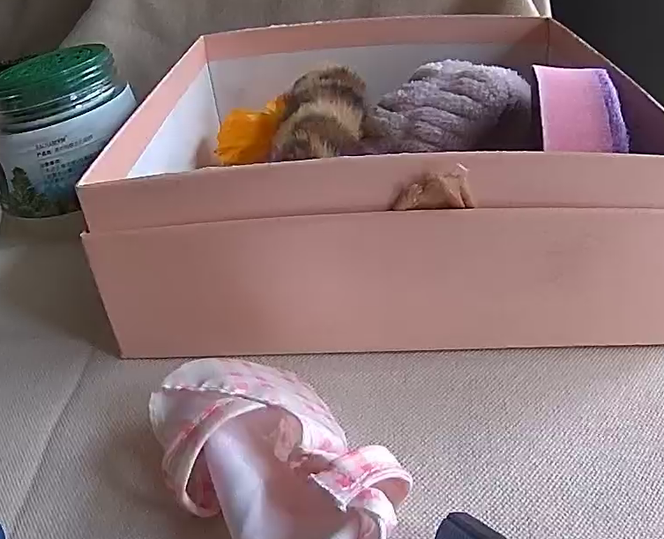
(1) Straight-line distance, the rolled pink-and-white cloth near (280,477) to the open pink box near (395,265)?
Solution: Close to 3.1 inches.
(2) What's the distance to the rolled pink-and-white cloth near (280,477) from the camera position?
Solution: About 5.5 inches.
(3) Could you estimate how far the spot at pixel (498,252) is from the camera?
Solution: I'd estimate 7.6 inches.
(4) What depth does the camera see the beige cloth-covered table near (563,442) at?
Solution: I'd say 7.0 inches.
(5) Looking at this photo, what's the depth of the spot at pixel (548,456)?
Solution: Looks like 6.9 inches.
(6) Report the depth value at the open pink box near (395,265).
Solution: 7.8 inches.
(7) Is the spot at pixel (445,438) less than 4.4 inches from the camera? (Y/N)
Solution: N
